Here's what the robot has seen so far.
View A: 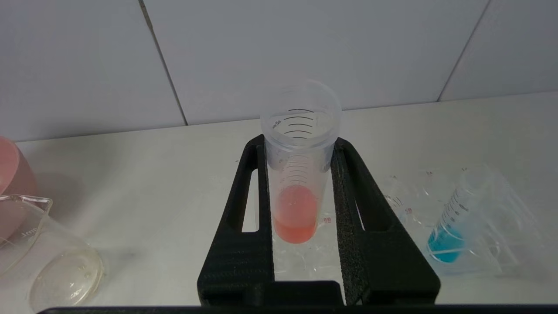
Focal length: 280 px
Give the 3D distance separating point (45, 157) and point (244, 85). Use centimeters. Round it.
31 centimeters

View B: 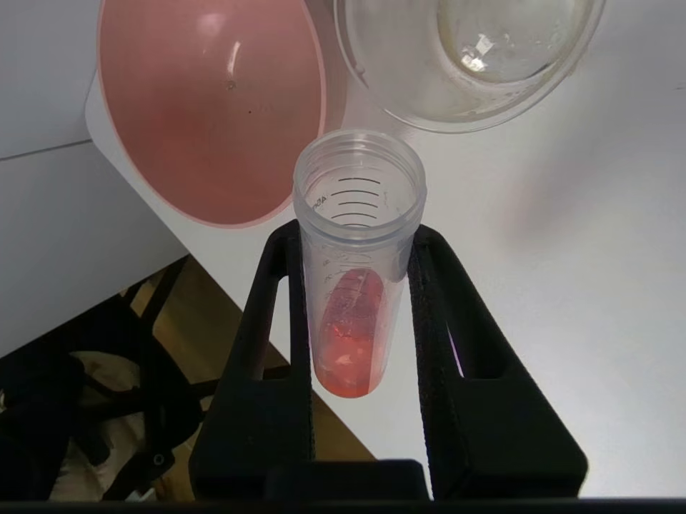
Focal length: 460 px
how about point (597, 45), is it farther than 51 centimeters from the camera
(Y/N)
N

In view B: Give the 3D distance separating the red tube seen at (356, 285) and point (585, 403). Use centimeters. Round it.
24 centimeters

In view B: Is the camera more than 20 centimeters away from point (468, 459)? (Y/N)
N

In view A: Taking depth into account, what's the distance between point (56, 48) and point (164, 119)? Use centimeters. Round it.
15 centimeters

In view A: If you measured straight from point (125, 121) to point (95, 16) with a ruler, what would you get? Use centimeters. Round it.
15 centimeters

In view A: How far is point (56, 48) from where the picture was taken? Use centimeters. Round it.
32 centimeters

